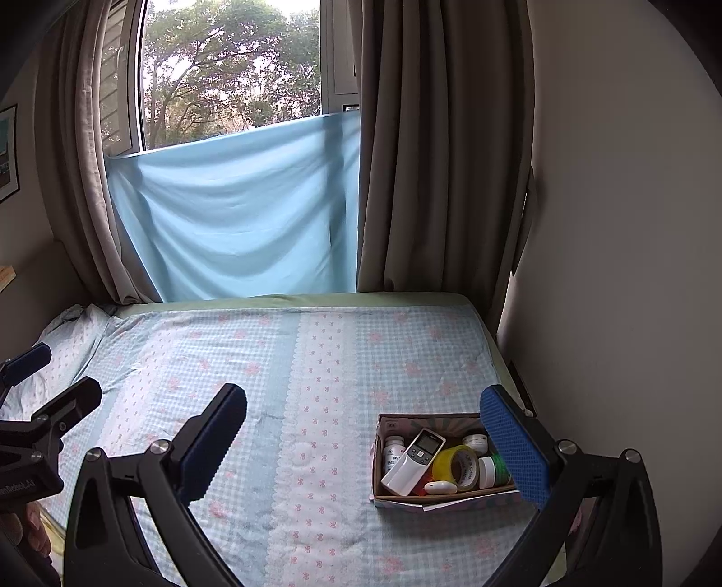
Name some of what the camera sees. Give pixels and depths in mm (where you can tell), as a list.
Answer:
- yellow tape roll [458, 468]: 492 mm
- blue cloth [244, 212]: 1014 mm
- small open cardboard box [445, 499]: 373 mm
- white remote [413, 461]: 460 mm
- plain wall [623, 271]

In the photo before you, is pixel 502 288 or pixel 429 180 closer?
pixel 429 180

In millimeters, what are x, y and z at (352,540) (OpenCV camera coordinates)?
(-17, 433, 388)

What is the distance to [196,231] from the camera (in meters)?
1.041

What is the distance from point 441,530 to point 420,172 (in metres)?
0.919

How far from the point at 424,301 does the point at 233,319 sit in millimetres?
666

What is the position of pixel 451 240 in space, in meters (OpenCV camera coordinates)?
(0.313, -0.241, 0.915)

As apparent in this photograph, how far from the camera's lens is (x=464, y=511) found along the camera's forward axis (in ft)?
1.353

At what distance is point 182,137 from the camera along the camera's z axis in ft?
2.685

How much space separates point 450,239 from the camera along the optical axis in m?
0.915

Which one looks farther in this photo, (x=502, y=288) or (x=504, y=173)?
(x=502, y=288)

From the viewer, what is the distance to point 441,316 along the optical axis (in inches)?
34.19

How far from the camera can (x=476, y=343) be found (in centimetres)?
77.3

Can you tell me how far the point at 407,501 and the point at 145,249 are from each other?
1.478 metres

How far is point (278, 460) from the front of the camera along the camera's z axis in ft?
1.732

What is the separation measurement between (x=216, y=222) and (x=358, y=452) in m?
1.034

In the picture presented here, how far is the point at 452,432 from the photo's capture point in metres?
0.532

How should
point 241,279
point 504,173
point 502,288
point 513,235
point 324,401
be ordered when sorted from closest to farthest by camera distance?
point 324,401 → point 504,173 → point 513,235 → point 502,288 → point 241,279
